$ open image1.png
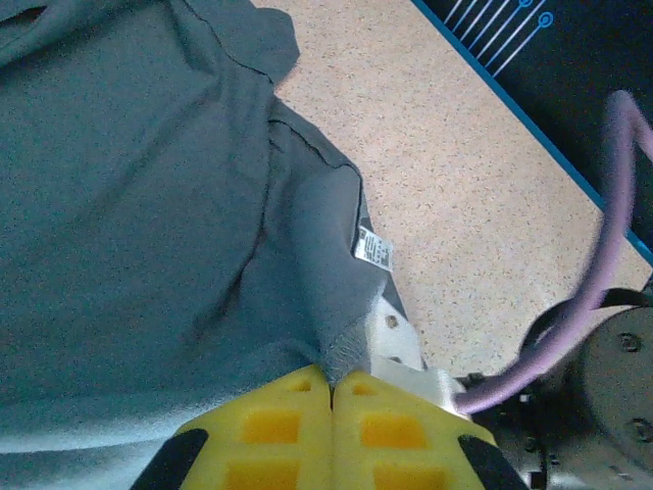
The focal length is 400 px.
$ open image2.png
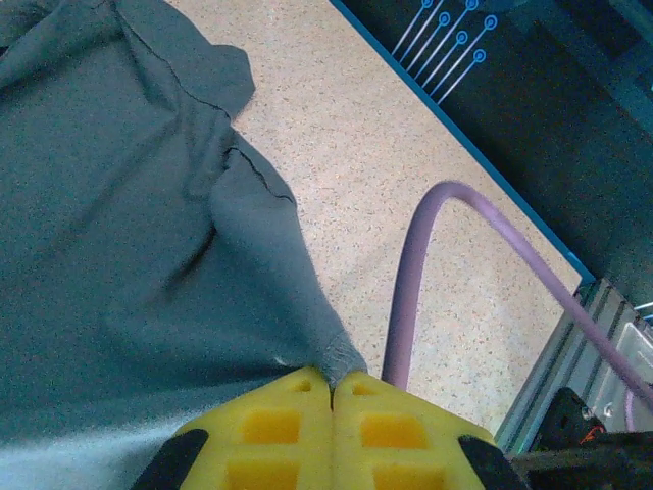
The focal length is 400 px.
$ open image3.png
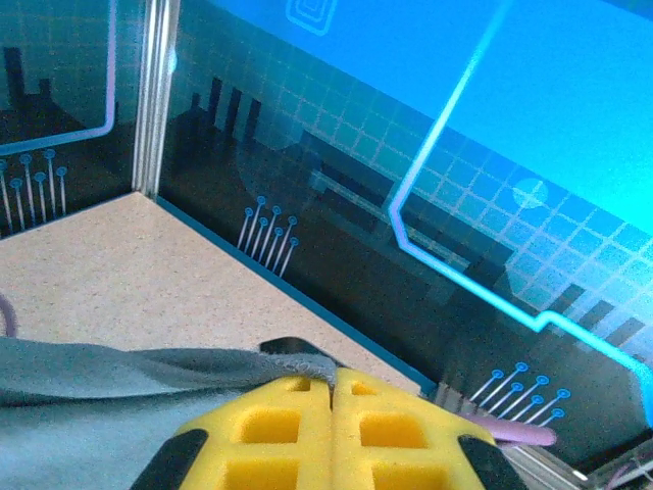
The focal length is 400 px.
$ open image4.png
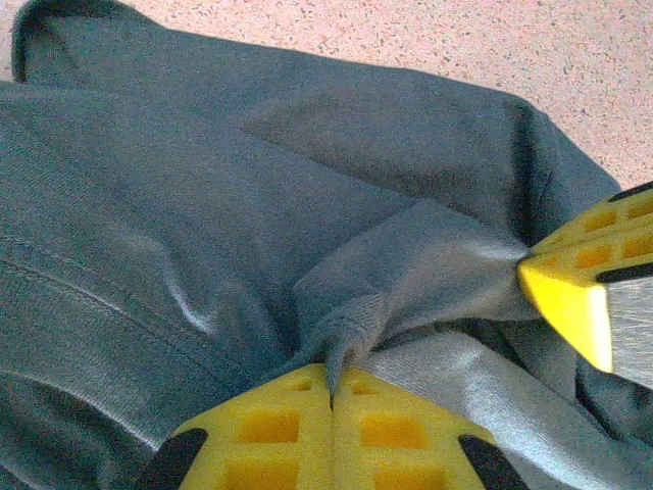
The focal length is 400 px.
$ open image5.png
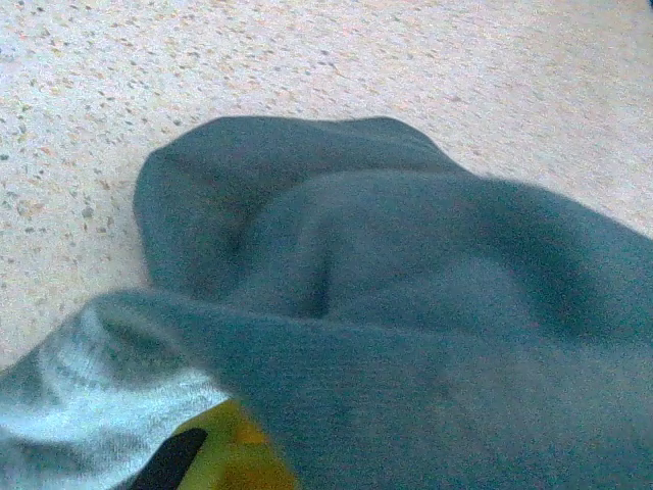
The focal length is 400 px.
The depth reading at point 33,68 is 0.180 m.
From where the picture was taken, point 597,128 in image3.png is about 0.469 m away.
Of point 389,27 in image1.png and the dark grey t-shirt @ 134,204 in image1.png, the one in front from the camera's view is the dark grey t-shirt @ 134,204 in image1.png.
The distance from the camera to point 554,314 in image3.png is 0.581 m.
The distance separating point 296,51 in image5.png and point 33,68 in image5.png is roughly 0.139 m.
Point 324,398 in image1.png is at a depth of 0.075 m.
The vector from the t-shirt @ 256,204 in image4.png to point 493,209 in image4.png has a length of 0.128 m.
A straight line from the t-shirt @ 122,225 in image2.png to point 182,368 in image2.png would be 0.141 m long.
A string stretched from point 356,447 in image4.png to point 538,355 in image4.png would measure 0.124 m.
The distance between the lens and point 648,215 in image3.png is 0.481 m.
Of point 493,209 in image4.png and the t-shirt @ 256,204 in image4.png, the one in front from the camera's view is the t-shirt @ 256,204 in image4.png.
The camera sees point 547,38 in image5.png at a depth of 0.375 m.
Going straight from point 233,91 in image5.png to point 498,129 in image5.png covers 0.206 m.
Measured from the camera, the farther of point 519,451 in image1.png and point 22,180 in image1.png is point 22,180 in image1.png.
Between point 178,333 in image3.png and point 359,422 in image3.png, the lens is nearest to point 359,422 in image3.png.
